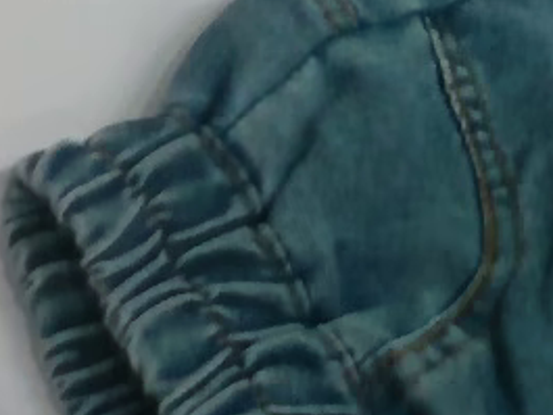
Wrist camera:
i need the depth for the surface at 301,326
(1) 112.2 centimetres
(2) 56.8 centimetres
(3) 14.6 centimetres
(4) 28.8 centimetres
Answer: 4
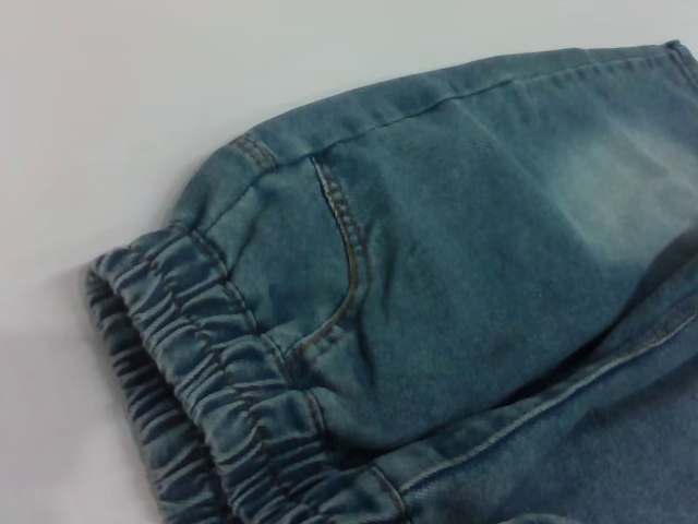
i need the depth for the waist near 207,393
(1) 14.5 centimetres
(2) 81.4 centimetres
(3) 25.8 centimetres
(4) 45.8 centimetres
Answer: 3
